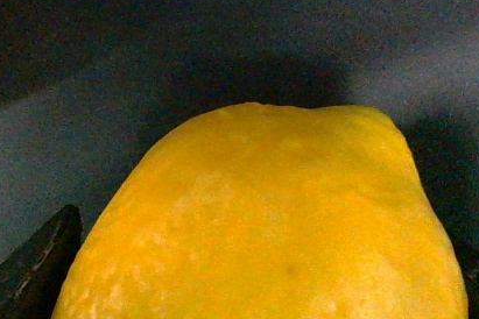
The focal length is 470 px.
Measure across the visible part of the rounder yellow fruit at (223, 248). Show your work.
True span ≈ 5.5 cm
Endpoints: (82, 248), (451, 248)
Span in the image = 451 − 82 = 369 px
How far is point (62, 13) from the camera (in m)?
0.122
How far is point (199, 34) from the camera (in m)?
0.111
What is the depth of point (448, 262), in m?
0.066
